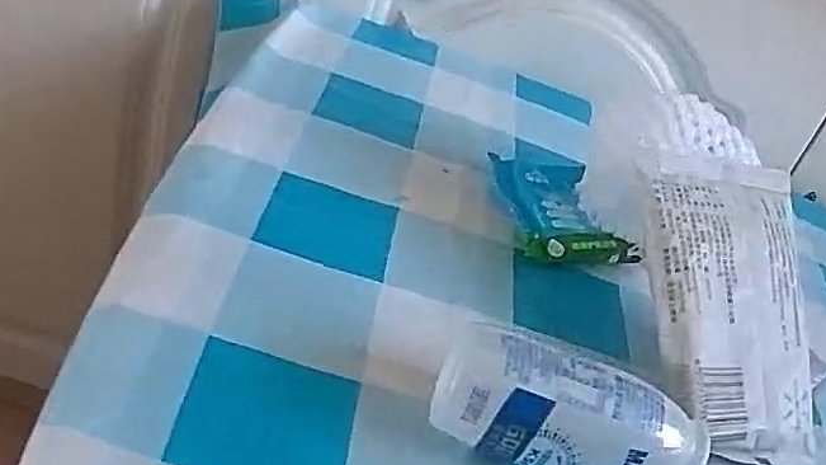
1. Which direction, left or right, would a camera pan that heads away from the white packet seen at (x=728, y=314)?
left
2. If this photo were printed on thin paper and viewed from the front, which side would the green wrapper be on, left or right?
right
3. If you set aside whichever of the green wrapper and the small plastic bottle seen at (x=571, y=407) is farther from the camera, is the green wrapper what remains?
no
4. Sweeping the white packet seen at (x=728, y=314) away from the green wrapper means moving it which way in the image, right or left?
right
